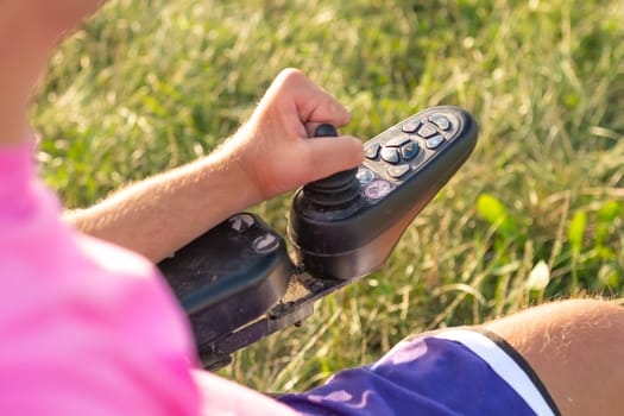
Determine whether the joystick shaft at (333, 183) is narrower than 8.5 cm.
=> Yes.
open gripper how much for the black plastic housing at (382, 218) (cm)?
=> About 6.9 cm across.
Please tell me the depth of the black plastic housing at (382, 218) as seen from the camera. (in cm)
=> Depth: 134.4 cm.
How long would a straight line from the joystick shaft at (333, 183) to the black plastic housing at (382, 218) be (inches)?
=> My estimate is 2.0 in.
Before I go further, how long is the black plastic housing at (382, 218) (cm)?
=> Around 18.8 cm long.
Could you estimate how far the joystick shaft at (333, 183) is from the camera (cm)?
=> Its depth is about 133.1 cm.
